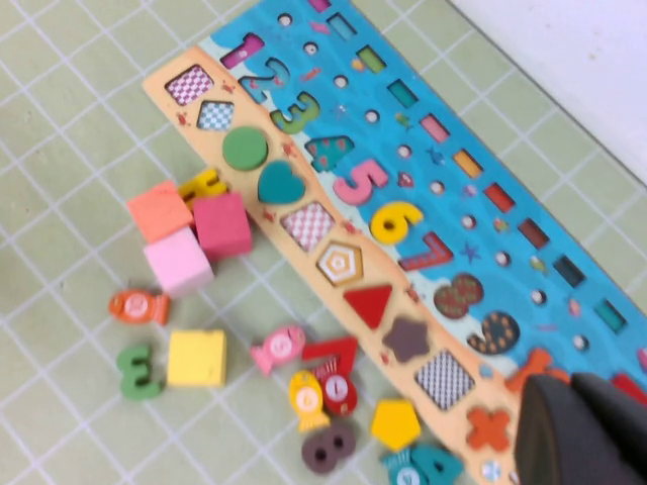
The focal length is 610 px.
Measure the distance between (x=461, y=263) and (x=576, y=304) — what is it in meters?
0.092

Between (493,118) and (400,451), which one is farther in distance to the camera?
(493,118)

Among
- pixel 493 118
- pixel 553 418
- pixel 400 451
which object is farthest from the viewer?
pixel 493 118

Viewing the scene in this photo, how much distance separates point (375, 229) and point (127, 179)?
0.644ft

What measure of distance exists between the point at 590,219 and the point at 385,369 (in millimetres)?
207

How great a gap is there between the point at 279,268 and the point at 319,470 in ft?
0.483

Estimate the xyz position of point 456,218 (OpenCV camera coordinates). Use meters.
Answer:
(0.111, -0.024, 0.481)

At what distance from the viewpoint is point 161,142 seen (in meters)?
0.485

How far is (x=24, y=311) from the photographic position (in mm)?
446

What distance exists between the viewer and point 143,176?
47.7cm

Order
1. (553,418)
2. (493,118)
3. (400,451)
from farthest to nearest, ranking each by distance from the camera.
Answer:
(493,118)
(400,451)
(553,418)

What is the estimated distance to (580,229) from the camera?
19.22 inches

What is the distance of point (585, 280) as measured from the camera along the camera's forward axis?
47.4cm

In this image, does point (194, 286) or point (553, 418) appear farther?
point (194, 286)

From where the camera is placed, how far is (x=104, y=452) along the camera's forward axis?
0.424 metres

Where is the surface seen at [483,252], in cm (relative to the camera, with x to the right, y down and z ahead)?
(13.1, 0.2, 47.5)

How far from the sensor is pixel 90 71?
1.634ft

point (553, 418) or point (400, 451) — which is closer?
point (553, 418)

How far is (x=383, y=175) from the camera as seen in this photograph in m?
0.484

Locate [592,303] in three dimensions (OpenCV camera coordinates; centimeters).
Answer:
(21.2, 4.1, 47.0)

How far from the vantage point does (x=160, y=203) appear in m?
0.439

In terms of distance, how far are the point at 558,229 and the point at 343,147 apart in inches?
7.15
